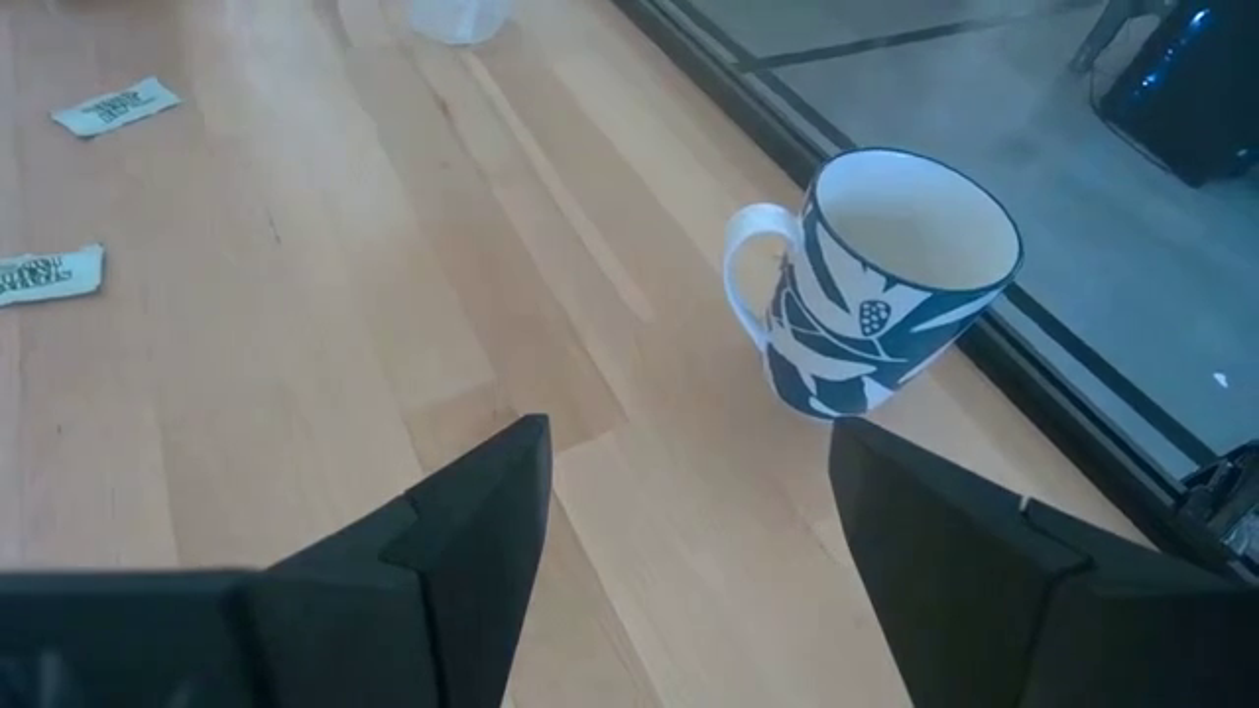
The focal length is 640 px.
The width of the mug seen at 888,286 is 12 centimeters.
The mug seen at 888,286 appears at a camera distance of 23 centimeters.
